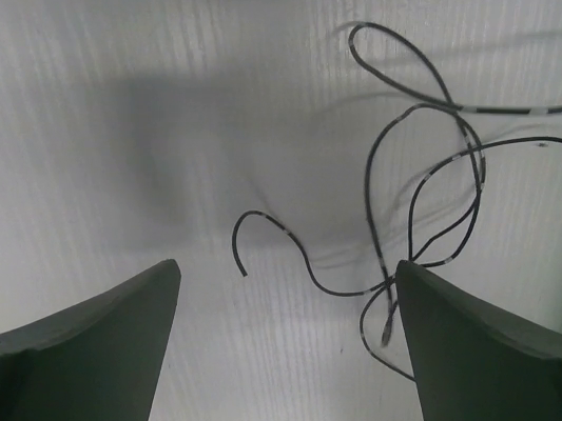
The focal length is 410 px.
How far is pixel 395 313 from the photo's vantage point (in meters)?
0.195

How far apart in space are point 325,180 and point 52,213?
0.116 m

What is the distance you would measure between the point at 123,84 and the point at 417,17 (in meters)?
0.110

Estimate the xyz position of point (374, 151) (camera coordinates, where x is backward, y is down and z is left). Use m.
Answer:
(-0.168, -0.024, -0.038)

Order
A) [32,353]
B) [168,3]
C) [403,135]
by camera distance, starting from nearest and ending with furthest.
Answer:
[32,353] < [168,3] < [403,135]

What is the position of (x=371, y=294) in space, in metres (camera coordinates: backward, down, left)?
(-0.194, 0.040, -0.044)

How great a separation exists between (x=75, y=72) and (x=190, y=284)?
98 millimetres

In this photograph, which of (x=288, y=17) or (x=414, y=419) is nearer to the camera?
(x=288, y=17)

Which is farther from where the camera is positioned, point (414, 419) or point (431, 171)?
point (414, 419)

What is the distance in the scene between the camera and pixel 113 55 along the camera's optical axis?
0.497 ft

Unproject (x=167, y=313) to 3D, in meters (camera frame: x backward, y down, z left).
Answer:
(-0.138, 0.035, 0.038)

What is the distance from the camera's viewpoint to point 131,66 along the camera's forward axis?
0.153 meters

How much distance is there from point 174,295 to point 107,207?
0.177ft

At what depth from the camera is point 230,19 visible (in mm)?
148

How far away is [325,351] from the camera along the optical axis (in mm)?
207

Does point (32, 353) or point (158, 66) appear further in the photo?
point (158, 66)

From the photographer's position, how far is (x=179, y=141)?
16.4cm

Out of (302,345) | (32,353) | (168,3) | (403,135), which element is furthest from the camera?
(302,345)

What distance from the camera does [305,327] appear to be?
20.2 cm

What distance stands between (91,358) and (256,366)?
13.6cm

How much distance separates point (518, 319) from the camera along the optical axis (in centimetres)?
9.2

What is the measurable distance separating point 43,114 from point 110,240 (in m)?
0.056

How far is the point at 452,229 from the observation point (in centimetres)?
17.8
